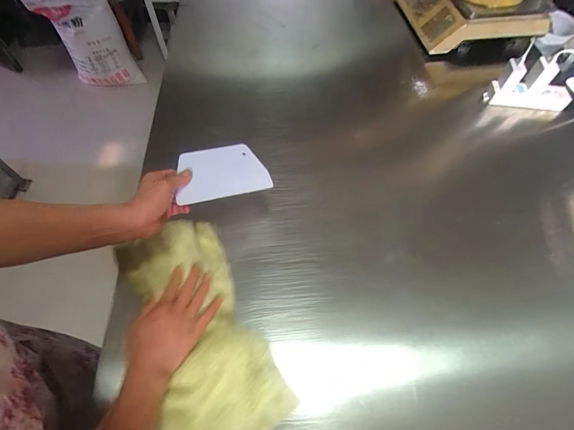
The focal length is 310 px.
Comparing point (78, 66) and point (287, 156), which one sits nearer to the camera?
point (287, 156)

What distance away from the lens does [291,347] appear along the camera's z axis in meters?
0.469

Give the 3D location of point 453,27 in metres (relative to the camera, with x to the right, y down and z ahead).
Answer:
(0.458, -0.516, 0.847)

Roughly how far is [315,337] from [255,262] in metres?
0.158

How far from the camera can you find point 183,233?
529 mm

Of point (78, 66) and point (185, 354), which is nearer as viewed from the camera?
point (185, 354)

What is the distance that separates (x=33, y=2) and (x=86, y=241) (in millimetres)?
2082

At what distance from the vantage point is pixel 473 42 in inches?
35.22

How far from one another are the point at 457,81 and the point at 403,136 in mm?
734

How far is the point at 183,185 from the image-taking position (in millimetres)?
471

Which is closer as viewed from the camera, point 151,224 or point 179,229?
point 151,224

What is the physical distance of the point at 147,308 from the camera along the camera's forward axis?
1.476 ft

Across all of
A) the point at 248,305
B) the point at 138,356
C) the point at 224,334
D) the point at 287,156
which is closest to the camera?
the point at 138,356

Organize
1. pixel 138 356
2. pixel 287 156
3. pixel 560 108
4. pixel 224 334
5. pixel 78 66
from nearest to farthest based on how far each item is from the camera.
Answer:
pixel 138 356 → pixel 224 334 → pixel 287 156 → pixel 560 108 → pixel 78 66

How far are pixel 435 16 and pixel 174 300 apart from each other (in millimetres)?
1025

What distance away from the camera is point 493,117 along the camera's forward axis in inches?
32.43

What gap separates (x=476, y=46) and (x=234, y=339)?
1.037 m

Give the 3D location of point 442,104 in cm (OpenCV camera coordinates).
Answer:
(72.5, -51.3, 143.5)

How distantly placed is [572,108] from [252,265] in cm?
91.8

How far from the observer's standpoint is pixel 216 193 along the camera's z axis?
1.573 feet

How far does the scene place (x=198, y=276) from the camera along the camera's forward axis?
0.502 m

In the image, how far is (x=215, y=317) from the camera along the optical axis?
1.540ft

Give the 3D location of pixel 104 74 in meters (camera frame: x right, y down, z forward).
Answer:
(-1.179, -0.907, 1.996)
